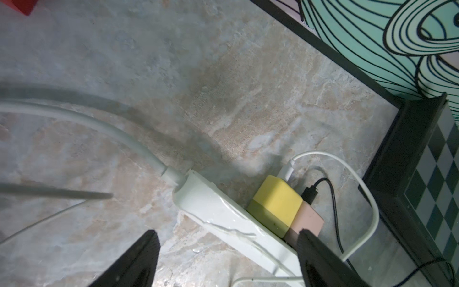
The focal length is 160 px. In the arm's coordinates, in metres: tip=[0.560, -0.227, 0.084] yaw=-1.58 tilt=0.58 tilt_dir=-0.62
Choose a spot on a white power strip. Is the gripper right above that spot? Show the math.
White power strip: pixel (206, 204)
Going straight down, the gripper lands at: (213, 217)
Error right in the image ≈ -0.005 m
Error up in the image ≈ 0.010 m
Image right, in the arm's axes = (cos(yaw), sin(yaw)) = (cos(-1.58), sin(-1.58)) = (-0.009, -1.000)
Image up, in the arm's axes = (-sin(yaw), cos(yaw)) = (1.000, -0.009)
Move = error right * image right + error up * image up = -0.005 * (-0.009, -1.000) + 0.010 * (1.000, -0.009) = (0.010, 0.005) m
Target = tip + move = (0.560, -0.227) + (0.010, 0.005) = (0.570, -0.222) m
Length of the move = sqrt(0.010^2 + 0.005^2) = 0.011 m
Lined up (within 0.02 m)? 0.011 < 0.02, so yes
